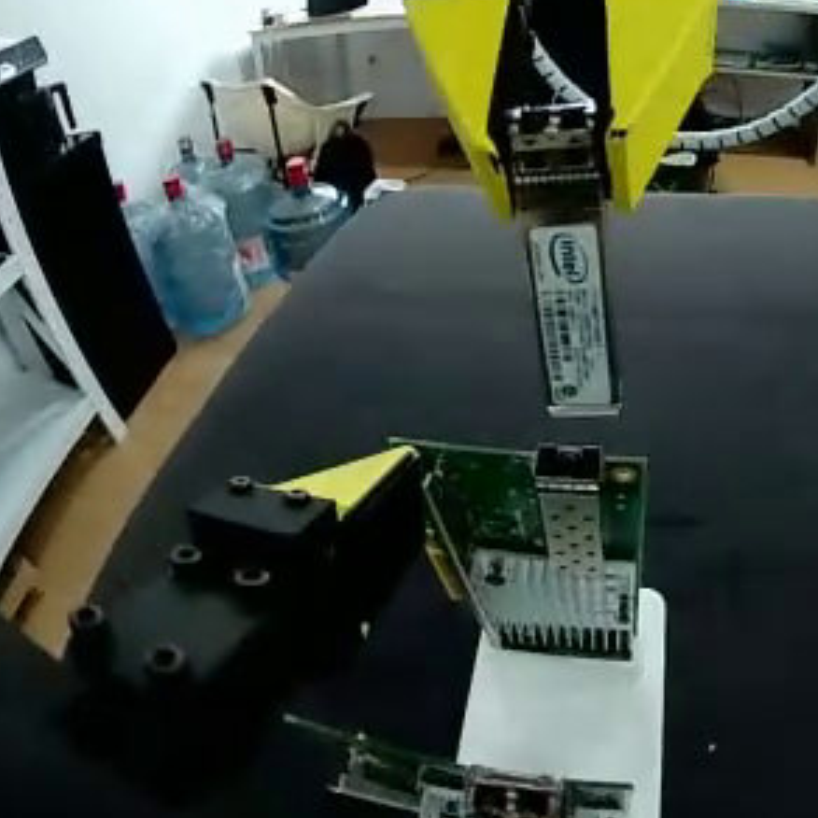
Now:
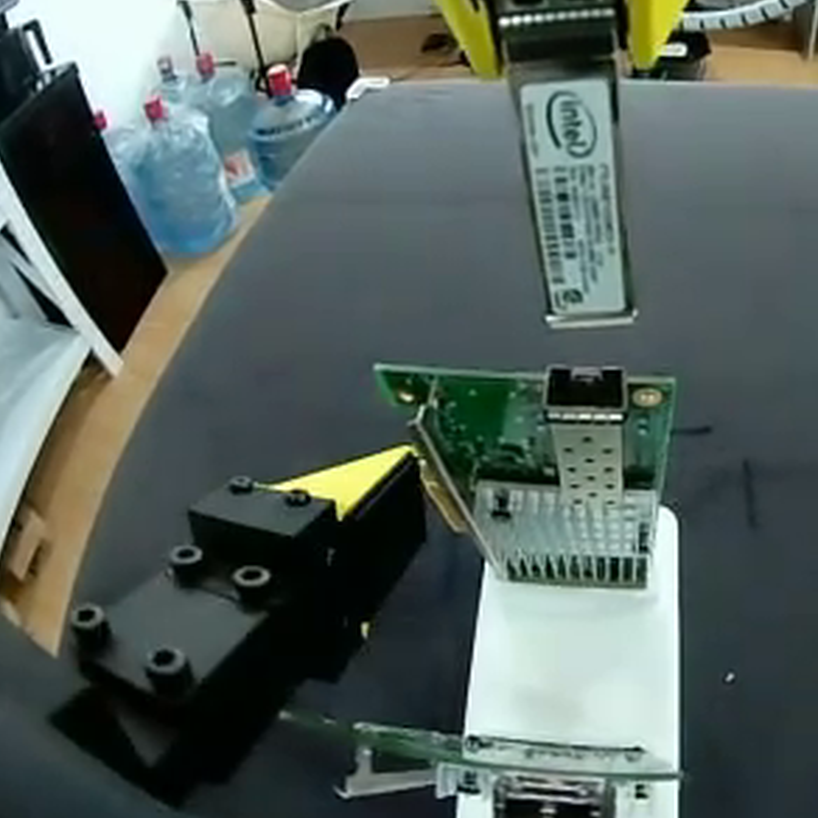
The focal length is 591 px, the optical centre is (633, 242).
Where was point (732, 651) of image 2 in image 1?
[716, 718]
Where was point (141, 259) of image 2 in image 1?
[152, 332]
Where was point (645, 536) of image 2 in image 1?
[626, 607]
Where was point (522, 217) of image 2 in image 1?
[528, 321]
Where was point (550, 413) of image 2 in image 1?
[537, 483]
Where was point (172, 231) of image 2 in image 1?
[183, 309]
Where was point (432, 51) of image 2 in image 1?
[447, 154]
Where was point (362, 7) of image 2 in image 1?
[380, 106]
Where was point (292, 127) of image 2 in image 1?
[308, 219]
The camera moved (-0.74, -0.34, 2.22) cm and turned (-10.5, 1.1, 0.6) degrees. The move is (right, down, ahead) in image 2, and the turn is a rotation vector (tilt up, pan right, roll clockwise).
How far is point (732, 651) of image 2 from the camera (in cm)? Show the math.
Match in image 1: (716, 718)
Lens distortion: too large to triangulate
Depth ≈ 19.2 cm
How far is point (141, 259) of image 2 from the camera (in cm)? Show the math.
Match in image 1: (152, 332)
Lens distortion: too large to triangulate
Depth ≈ 124.7 cm
